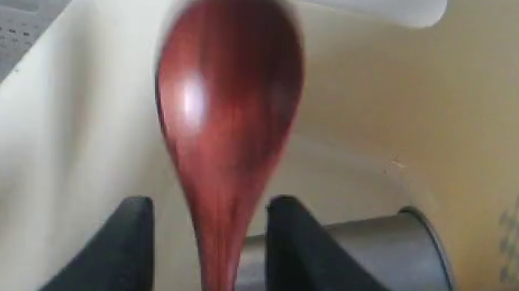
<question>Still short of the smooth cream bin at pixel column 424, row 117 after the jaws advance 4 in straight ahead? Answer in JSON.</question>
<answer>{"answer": true}</answer>
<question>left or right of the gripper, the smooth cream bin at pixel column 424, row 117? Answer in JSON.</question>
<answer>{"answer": "right"}</answer>
